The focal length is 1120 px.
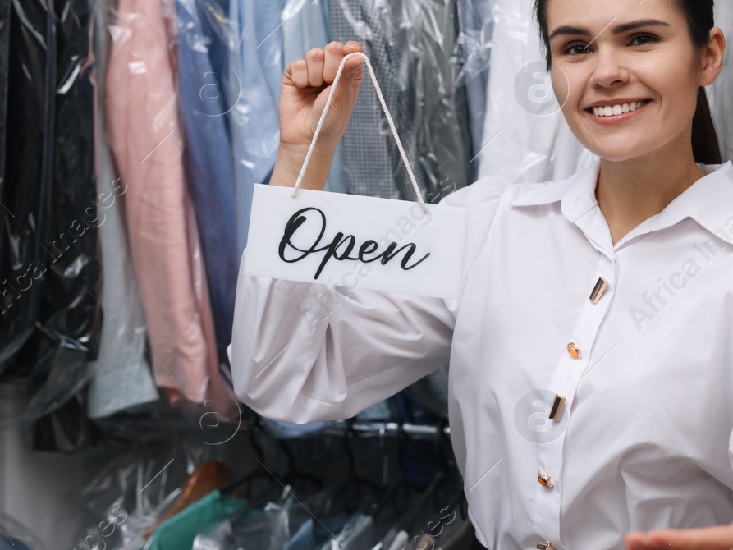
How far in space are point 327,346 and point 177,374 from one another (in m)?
0.54

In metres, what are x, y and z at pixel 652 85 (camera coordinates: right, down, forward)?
(0.28, -0.19, 1.11)

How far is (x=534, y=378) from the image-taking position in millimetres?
1135

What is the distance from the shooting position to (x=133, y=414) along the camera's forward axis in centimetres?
186

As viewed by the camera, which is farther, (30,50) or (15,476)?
(15,476)

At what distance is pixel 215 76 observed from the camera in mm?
1671

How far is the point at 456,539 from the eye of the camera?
5.22ft

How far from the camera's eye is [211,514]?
1744 mm

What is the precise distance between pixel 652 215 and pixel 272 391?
0.44 meters

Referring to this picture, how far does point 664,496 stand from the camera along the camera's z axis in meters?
1.09

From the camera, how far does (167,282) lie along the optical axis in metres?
1.68

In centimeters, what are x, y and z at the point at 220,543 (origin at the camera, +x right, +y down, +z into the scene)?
(-21, 38, 161)

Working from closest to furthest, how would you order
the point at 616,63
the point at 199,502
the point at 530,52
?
the point at 616,63, the point at 530,52, the point at 199,502

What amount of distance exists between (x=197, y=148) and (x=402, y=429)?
52 centimetres

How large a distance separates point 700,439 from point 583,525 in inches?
5.7

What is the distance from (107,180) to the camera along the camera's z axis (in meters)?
1.71

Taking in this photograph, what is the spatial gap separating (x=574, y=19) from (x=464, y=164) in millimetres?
413

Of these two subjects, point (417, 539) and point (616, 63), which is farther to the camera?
point (417, 539)

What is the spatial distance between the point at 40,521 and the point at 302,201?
4.09 feet

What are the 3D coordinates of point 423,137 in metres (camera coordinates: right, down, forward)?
(0.08, -0.19, 1.54)

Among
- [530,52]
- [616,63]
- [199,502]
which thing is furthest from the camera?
[199,502]

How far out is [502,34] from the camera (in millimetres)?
1485
